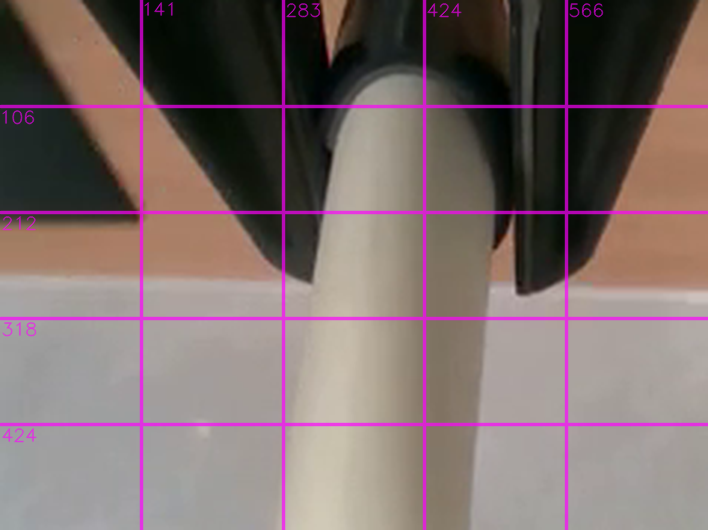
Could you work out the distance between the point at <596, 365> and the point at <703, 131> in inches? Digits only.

7.1

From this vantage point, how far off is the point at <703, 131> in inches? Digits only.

20.4

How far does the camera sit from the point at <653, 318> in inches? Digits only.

25.0

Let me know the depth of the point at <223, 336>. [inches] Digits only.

29.3

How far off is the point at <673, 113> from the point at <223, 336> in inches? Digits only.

15.1

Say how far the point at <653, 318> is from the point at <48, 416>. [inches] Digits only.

17.3

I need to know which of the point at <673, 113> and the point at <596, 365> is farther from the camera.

point at <596, 365>

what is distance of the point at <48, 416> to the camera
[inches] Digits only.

29.0

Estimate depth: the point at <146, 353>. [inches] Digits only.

29.6

